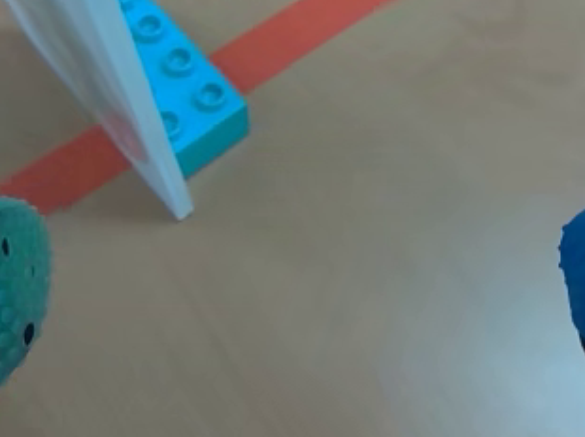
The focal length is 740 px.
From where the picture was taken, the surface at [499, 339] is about 21.7 cm away.
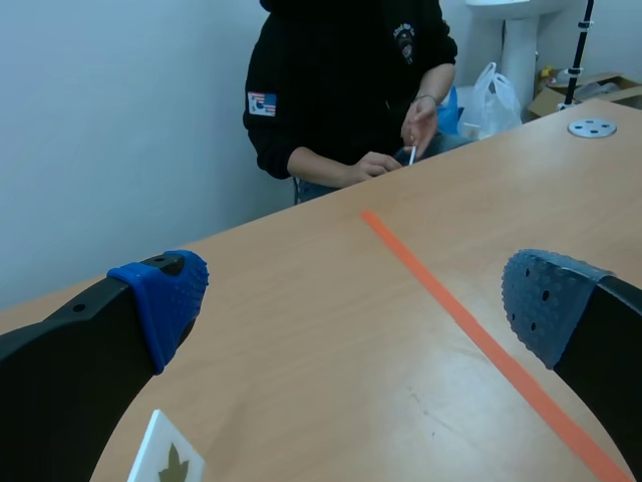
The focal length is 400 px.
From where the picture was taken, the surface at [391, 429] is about 35.8 cm away.
